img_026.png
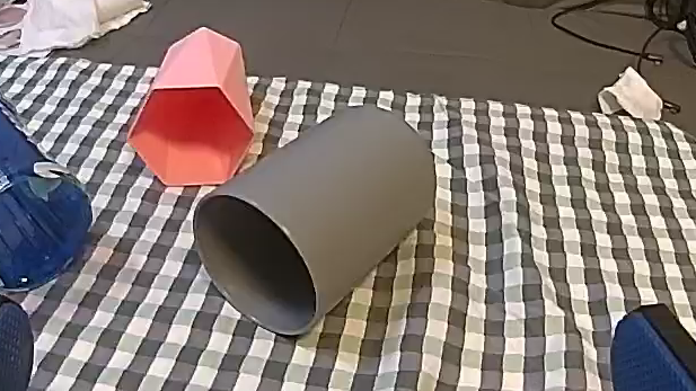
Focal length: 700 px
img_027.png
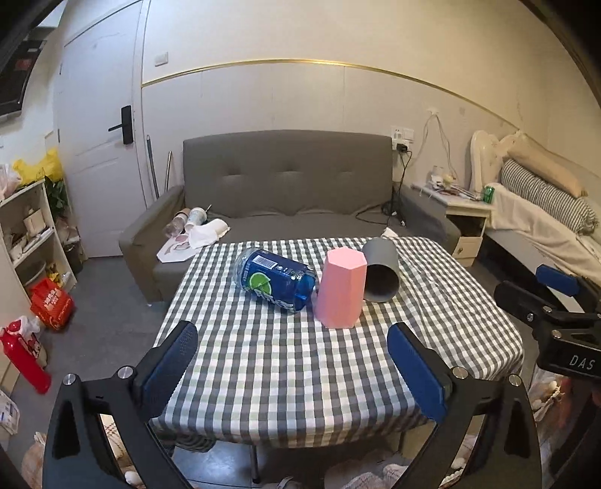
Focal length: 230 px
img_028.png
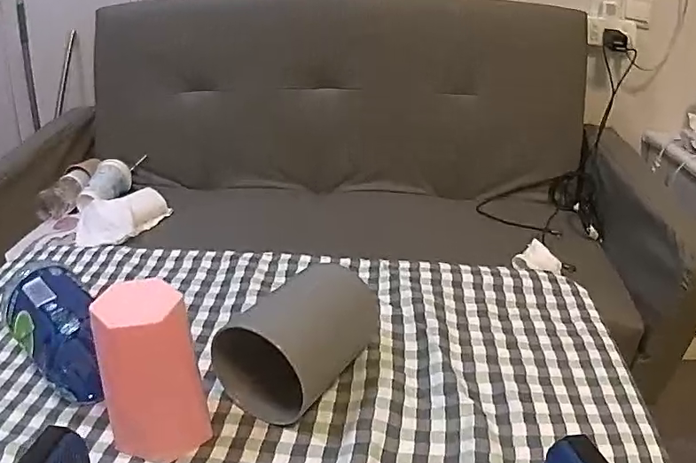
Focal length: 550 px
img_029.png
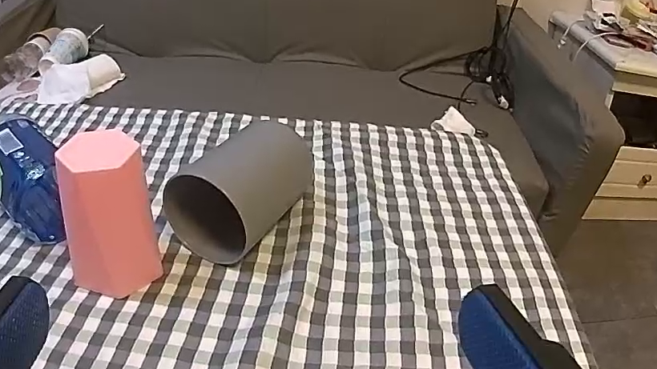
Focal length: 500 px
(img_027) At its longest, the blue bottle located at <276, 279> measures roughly 11.9 cm.
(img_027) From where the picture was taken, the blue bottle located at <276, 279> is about 30.7 cm away.
